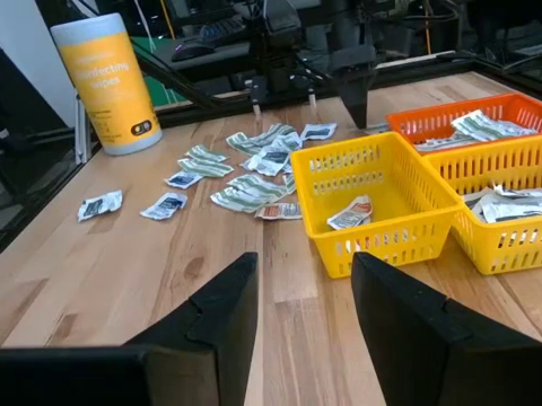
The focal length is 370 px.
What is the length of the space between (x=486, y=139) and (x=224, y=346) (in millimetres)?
381

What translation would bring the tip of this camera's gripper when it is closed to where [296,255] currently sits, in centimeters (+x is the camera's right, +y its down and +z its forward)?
(1.1, 2.8, 22.1)

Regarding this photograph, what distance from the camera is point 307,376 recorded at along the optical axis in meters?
0.23

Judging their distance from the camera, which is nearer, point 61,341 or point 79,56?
point 61,341

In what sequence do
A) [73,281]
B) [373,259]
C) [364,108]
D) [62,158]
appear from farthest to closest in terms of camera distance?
[62,158]
[364,108]
[73,281]
[373,259]

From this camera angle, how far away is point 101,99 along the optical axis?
59.2 centimetres

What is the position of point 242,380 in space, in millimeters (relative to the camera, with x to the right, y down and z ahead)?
(-6, 39, 81)

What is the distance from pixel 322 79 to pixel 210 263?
51.1cm

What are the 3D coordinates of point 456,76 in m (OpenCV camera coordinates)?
(0.350, -0.239, 0.684)

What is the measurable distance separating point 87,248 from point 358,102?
1.266ft

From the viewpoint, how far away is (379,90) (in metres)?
0.69

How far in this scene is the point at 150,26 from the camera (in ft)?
11.89

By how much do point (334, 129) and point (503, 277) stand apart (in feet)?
1.16

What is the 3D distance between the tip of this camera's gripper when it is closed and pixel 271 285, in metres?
0.20

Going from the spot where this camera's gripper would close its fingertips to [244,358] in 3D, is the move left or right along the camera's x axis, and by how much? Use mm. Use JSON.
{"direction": "left", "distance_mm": 18}

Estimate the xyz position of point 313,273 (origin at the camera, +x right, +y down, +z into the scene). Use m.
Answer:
(0.035, 0.059, 0.305)

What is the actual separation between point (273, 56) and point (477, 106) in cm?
37.8

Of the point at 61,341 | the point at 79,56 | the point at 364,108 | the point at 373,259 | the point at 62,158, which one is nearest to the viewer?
the point at 373,259

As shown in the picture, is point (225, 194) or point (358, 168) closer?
point (358, 168)

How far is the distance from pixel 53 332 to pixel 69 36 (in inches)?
17.50

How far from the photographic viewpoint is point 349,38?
480mm

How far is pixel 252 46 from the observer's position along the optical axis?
2.202 ft

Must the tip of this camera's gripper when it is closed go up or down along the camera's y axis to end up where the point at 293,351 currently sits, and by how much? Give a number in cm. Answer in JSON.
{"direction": "down", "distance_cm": 8.1}

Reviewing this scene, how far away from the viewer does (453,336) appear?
59 mm

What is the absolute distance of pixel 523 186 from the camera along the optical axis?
337 mm

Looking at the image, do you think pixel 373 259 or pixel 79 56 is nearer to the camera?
pixel 373 259

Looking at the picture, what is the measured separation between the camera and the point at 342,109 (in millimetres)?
629
